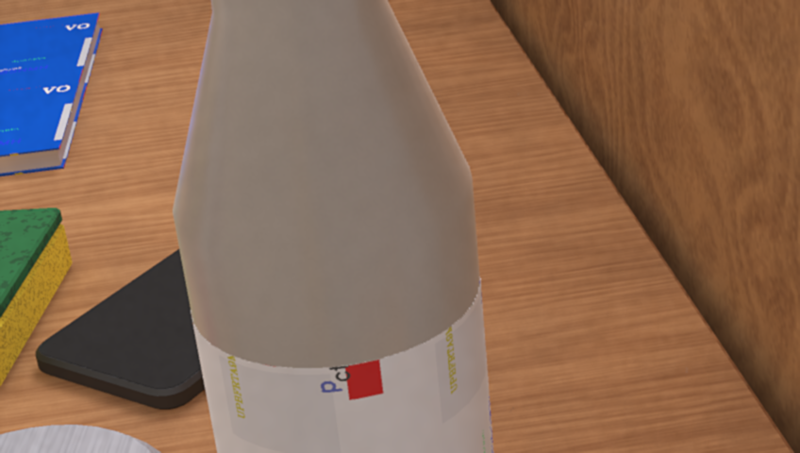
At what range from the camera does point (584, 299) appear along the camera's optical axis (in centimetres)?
49.7

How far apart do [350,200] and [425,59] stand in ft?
1.621

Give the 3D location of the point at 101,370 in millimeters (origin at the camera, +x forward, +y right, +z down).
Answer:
(469, -102, 49)

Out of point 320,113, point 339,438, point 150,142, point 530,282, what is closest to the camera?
point 320,113

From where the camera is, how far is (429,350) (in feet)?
0.868

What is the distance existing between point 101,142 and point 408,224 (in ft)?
1.471

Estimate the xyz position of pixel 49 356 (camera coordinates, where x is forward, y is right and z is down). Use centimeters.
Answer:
(48.0, -12.3, 4.5)

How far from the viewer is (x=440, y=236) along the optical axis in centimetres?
25.8

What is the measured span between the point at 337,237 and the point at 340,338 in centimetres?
2.0

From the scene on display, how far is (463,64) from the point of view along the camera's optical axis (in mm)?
722

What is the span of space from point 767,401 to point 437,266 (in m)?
0.230

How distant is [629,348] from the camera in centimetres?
46.5

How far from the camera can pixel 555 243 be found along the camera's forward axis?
53.6 cm

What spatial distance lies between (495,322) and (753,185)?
4.14 inches

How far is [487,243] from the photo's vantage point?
0.542m

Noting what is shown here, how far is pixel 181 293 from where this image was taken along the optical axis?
0.512 meters

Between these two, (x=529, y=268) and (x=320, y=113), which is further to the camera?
(x=529, y=268)

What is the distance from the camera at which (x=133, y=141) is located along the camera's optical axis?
0.671 meters

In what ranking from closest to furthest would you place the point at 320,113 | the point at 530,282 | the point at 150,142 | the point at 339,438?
the point at 320,113 → the point at 339,438 → the point at 530,282 → the point at 150,142

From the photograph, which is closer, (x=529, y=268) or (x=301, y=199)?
(x=301, y=199)

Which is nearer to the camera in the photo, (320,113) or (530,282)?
(320,113)

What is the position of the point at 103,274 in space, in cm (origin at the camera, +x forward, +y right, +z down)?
(54.9, -11.9, 1.9)

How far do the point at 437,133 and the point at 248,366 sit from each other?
5.7cm
